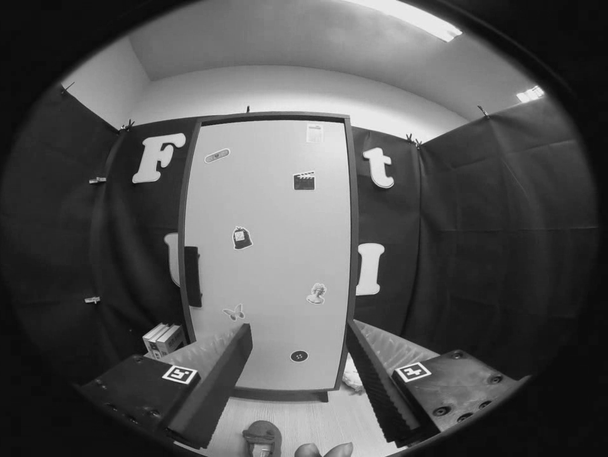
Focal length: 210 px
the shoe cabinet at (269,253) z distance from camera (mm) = 419
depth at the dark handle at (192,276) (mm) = 390
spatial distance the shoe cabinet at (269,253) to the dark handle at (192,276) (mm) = 179
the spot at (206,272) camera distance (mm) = 409
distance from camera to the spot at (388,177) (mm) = 1071
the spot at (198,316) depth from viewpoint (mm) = 404
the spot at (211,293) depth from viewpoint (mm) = 408
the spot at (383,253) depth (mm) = 1065
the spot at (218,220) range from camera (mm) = 416
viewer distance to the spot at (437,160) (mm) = 909
